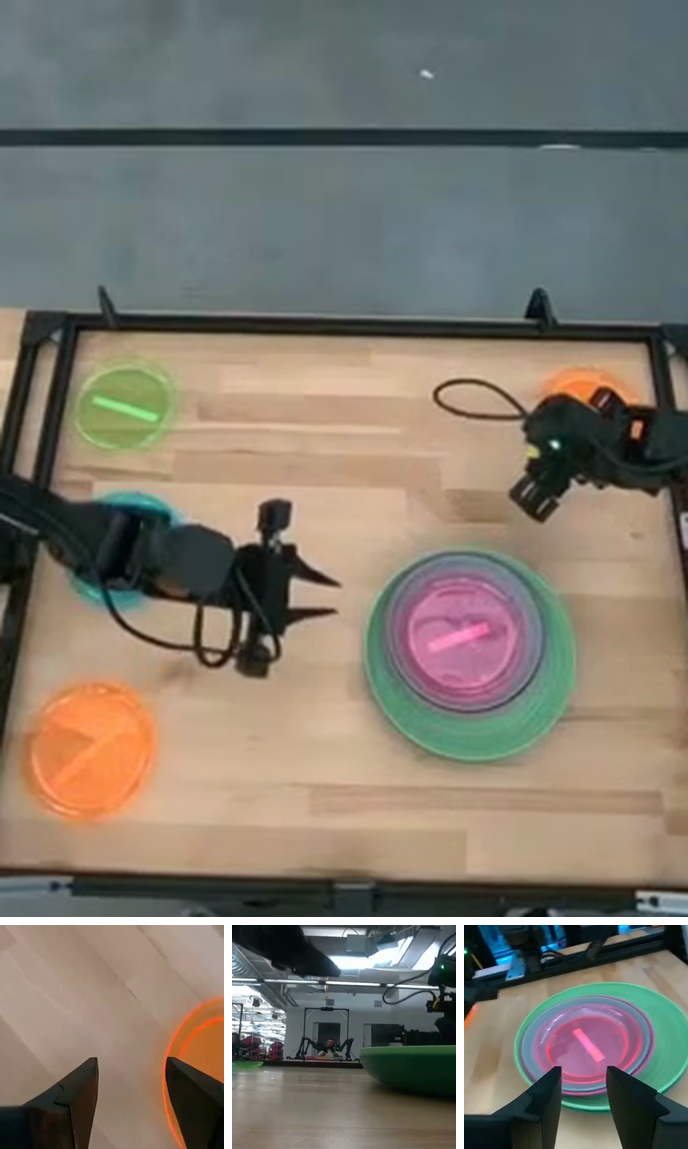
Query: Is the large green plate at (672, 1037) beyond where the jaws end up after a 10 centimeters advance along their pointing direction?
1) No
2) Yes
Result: 2
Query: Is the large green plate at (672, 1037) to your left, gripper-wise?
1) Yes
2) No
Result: 2
